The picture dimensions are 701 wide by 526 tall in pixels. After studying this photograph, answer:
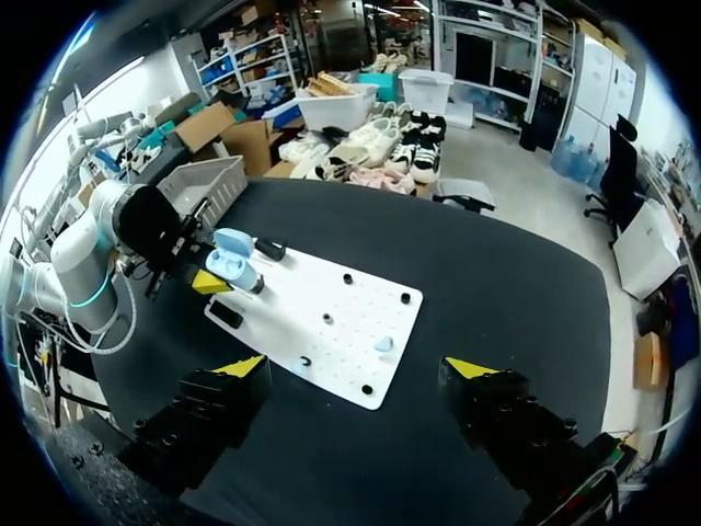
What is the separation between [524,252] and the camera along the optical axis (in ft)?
1.03

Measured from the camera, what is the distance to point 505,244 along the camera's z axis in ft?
1.07

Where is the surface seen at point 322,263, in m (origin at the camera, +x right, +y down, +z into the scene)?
(-0.048, -0.017, 0.333)

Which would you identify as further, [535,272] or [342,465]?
[535,272]

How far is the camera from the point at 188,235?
0.695 feet

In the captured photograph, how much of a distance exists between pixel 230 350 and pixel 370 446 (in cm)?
22.8

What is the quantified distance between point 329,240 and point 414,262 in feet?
0.46

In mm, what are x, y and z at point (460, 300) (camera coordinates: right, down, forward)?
(141, 35, 287)

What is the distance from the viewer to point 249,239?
0.593 feet

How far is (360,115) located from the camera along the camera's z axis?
98.2 cm

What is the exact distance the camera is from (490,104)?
6.129 ft

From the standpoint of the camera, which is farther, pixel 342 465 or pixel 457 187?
pixel 457 187

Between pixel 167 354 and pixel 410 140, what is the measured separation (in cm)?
102.0

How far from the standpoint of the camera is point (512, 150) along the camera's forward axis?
1830mm

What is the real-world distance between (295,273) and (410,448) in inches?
11.02

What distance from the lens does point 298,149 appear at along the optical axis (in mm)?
922

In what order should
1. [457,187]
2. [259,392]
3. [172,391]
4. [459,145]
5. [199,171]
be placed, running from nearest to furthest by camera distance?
[259,392]
[172,391]
[199,171]
[457,187]
[459,145]

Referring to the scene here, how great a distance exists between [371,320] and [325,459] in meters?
0.18

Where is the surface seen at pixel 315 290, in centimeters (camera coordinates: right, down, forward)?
(-5.4, 2.2, 31.1)

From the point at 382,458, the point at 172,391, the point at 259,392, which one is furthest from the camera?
the point at 172,391

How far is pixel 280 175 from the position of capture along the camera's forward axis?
0.91 meters

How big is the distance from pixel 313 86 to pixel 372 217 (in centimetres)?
119.9

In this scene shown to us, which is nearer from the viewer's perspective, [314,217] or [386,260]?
[386,260]
